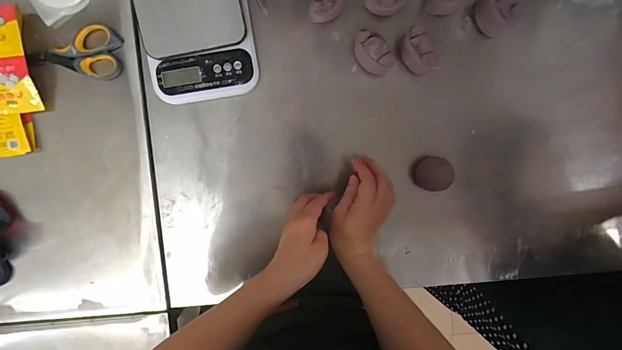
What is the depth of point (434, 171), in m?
0.437
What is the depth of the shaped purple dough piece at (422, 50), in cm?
44.0
